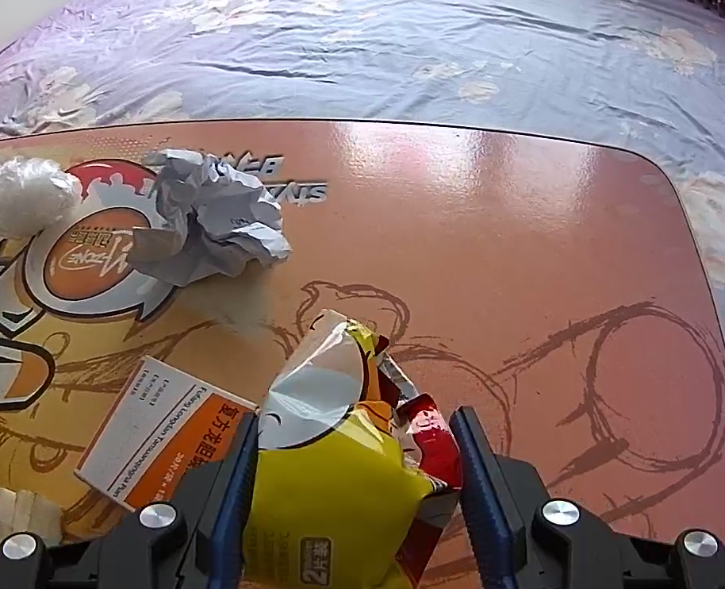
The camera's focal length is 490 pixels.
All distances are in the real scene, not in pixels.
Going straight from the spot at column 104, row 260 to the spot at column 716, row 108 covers 0.991 m.
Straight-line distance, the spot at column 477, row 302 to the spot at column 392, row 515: 0.110 m.
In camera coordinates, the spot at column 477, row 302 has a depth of 0.183 m.
